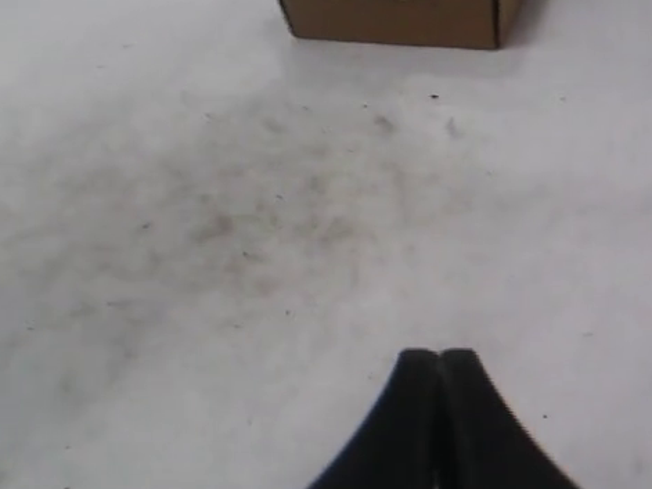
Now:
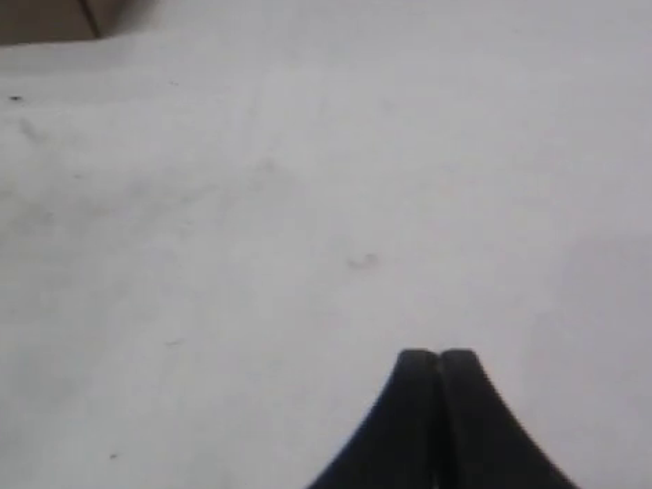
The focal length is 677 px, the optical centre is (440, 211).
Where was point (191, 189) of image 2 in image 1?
[584, 200]
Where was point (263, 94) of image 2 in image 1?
[645, 120]
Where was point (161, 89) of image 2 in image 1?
[552, 103]
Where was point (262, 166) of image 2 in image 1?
[647, 189]
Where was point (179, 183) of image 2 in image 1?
[573, 193]
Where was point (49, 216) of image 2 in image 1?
[469, 204]
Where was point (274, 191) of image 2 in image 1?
out of view
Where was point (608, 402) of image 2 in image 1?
out of view
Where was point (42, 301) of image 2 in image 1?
[470, 275]
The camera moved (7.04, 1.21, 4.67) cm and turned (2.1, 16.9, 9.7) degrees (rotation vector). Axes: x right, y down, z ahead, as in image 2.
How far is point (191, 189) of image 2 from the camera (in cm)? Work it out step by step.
Same point in image 1: (584, 200)
Lens distortion: small
Corrected for the turn = (584, 200) rotated by (-2.1, -16.9, -9.7) degrees = (381, 218)
Parallax in x = 381 − 191 = 190 px
Pixels from centre = 381 − 440 = -59 px
Depth = (focal length × move right − pixels from centre × move ahead) / parallax = (677 × 7.04 − (-59) × 4.67) / 190 = (4766.08 − (-275.53)) / 190 = 5041.61 / 190 = 26.5 cm
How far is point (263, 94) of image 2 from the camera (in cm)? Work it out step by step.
Same point in image 1: (645, 120)
Lens distortion: small
Corrected for the turn = (645, 120) rotated by (-2.1, -16.9, -9.7) degrees = (425, 133)
Parallax in x = 425 − 263 = 162 px
Pixels from centre = 425 − 440 = -15 px
Depth = (focal length × move right − pixels from centre × move ahead) / parallax = (677 × 7.04 − (-15) × 4.67) / 162 = (4766.08 − (-70.05)) / 162 = 4836.13 / 162 = 29.9 cm
